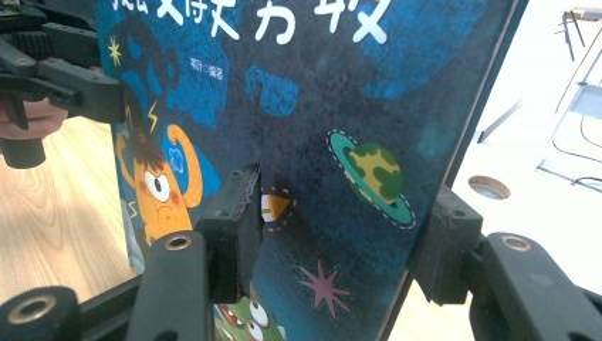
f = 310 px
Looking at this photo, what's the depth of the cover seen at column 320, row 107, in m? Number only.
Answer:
0.084
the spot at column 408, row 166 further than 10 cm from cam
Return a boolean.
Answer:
False
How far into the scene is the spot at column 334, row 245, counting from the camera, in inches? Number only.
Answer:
3.7
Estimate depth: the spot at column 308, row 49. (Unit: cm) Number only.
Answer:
8.1
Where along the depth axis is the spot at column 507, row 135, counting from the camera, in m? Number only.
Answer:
1.795
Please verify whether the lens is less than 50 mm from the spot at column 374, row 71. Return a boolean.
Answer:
False
